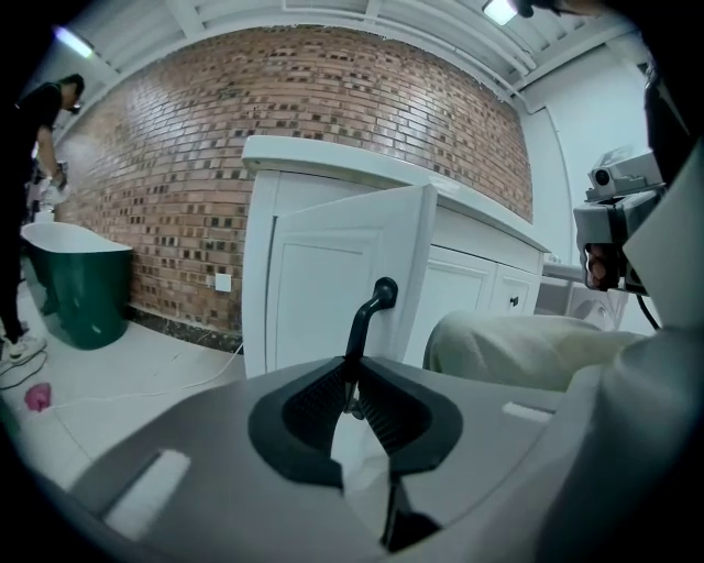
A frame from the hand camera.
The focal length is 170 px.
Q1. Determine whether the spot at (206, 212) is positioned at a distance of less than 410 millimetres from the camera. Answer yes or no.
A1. no

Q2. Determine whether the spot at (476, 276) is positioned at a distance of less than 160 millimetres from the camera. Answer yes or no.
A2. no

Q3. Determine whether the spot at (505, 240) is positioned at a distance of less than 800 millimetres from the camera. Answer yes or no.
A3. yes

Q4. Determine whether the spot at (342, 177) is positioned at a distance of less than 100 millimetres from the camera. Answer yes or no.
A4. no

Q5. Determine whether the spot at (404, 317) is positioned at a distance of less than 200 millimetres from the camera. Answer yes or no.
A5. yes

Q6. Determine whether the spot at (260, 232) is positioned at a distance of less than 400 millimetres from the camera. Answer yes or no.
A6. yes

